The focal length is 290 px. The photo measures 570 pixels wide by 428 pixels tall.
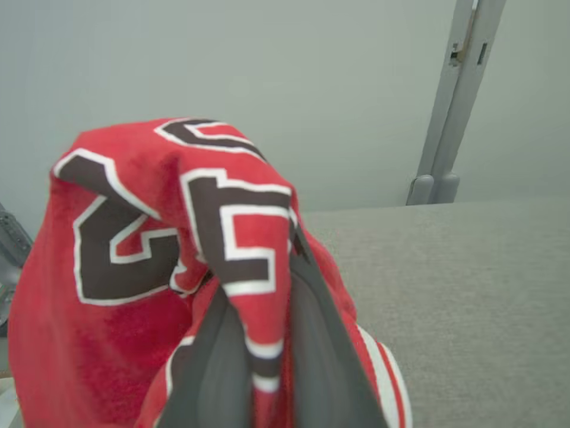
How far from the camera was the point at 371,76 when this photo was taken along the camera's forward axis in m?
0.508

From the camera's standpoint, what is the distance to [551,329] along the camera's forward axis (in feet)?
0.771

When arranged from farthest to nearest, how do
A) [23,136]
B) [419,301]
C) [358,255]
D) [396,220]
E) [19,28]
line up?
[23,136], [19,28], [396,220], [358,255], [419,301]

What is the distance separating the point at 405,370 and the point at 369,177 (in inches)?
18.27

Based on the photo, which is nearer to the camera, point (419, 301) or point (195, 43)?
point (419, 301)

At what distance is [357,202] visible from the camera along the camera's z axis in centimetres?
66.5

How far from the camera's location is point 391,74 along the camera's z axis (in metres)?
0.508

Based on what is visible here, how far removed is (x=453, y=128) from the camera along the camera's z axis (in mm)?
573

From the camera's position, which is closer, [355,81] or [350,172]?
[355,81]

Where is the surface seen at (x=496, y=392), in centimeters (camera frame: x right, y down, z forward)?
(14.3, 12.1, 20.3)

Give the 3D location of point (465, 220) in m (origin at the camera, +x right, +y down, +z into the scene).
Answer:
(0.211, 0.007, 0.354)

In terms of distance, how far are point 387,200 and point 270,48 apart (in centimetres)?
40.3

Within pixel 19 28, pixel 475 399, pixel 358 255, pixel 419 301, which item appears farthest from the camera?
pixel 19 28

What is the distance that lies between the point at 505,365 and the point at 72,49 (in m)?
0.684

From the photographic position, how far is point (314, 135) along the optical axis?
566mm

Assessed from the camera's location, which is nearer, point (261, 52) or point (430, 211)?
point (430, 211)

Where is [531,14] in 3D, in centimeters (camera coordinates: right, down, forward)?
(39.8, -32.1, 46.2)

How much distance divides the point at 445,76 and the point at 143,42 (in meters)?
0.519

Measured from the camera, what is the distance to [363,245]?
32.3 centimetres

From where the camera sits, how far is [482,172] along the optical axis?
25.02 inches

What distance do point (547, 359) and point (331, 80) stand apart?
1.510 ft

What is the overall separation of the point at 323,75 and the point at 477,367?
1.501ft

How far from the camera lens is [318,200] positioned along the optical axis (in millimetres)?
657
